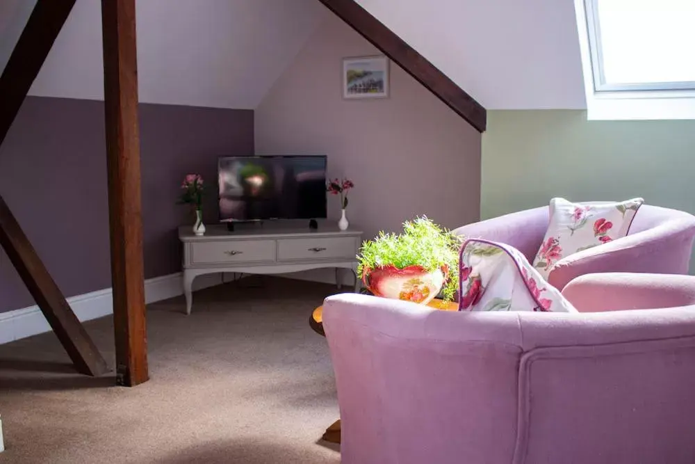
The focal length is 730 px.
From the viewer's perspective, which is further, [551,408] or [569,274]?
[569,274]

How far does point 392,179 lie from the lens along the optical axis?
5.70 m

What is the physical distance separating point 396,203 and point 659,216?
244cm

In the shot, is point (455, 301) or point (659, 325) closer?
point (659, 325)

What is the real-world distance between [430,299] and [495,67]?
1.96 metres

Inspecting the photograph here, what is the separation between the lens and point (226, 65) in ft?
18.1

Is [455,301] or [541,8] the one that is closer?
[455,301]

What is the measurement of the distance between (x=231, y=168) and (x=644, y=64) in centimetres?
289

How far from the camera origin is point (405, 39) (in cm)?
423

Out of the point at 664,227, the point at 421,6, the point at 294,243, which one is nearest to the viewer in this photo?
the point at 664,227

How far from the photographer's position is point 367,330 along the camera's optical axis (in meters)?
1.90

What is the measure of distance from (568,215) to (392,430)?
207cm

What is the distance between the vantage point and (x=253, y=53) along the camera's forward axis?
562 cm

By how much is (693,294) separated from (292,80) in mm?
4367

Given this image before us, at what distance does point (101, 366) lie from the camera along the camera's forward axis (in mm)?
3887

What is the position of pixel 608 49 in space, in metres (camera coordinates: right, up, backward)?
(1.52, 1.06, -4.23)

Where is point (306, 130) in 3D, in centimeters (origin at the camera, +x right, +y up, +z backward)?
(-34, 84, -600)

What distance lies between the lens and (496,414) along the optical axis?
5.66 ft

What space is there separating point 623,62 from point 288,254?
101 inches

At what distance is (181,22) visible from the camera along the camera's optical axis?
4.81 m

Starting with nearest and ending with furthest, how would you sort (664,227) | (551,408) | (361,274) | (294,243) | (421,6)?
(551,408) → (361,274) → (664,227) → (421,6) → (294,243)

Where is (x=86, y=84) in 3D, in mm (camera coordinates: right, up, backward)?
(-1674, 945, -4668)

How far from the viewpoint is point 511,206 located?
14.6 feet
